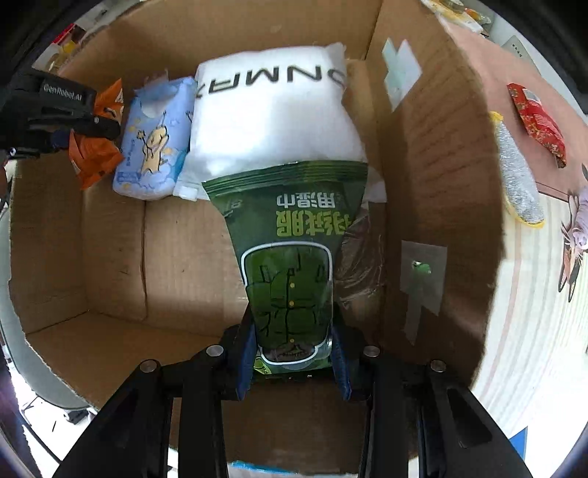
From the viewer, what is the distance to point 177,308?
17.3 centimetres

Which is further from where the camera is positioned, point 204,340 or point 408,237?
point 204,340

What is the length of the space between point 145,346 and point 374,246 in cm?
19.1

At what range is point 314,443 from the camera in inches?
2.75

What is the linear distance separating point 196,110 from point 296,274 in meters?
0.109

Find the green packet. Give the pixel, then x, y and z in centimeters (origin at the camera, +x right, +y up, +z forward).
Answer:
[290, 250], at (0.0, -0.1, 10.0)

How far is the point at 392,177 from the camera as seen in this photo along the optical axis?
0.139 m

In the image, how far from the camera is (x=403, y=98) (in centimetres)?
9.8

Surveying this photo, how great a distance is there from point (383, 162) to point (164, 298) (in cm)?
21.1

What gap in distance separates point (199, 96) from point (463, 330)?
17.6 cm

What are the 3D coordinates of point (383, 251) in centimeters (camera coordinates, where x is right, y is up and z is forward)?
(6.6, -0.2, 15.2)

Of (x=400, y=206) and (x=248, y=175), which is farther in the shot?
(x=400, y=206)

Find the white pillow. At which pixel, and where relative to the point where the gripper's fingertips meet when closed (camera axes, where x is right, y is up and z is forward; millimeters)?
(272, 110), offset (-10, 104, -33)

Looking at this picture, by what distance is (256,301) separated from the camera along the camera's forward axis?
0.103 metres

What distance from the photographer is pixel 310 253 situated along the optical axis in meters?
0.100

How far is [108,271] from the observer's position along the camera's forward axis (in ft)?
0.589

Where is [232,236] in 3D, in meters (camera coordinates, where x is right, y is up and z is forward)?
(-0.027, 0.006, 0.102)

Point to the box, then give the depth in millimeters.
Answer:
(434, 154), 85 millimeters

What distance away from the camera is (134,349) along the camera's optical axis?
0.132 m

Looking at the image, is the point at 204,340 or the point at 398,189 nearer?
the point at 398,189
